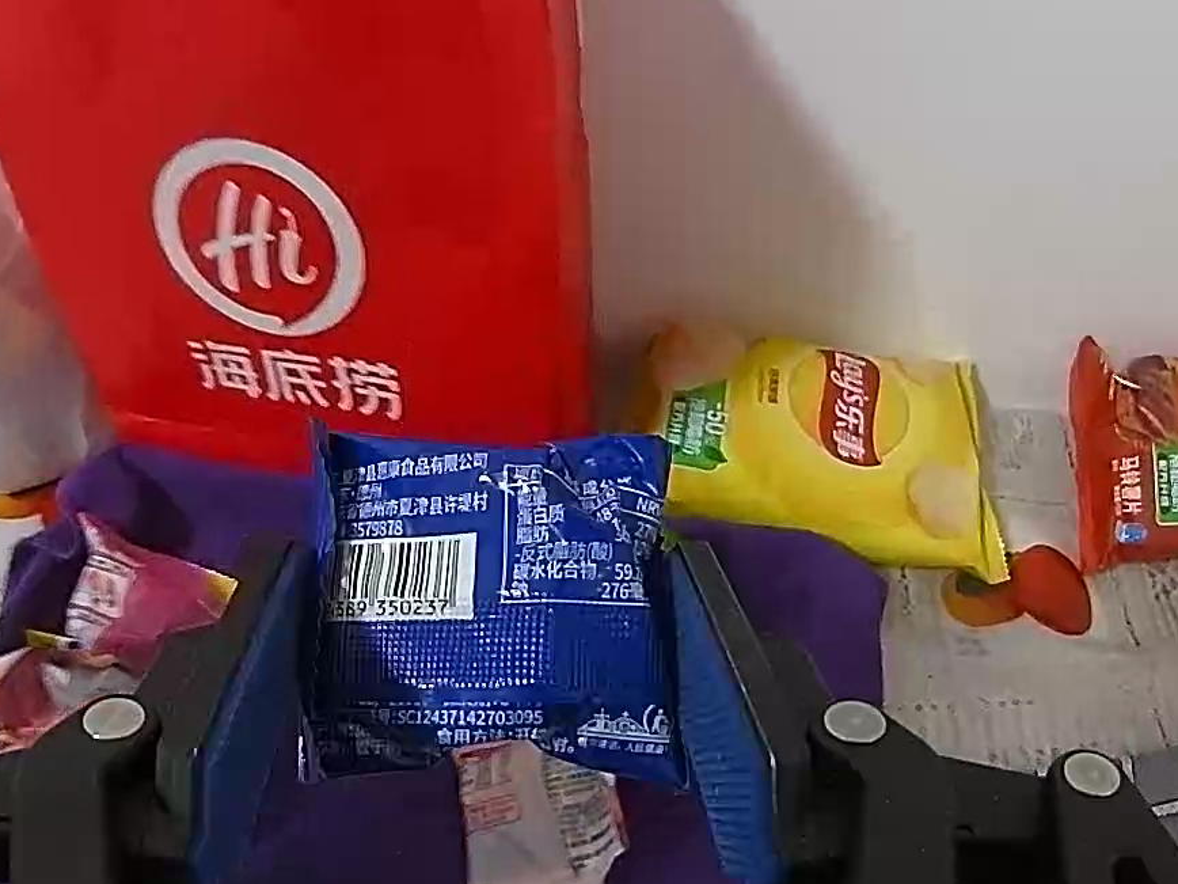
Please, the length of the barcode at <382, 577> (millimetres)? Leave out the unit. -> 20
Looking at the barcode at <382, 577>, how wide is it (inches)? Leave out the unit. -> 0.5
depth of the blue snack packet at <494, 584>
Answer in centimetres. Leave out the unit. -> 11.0
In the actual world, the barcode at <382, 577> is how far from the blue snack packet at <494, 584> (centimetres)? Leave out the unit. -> 1.6
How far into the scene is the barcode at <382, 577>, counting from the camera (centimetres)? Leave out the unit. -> 11.2
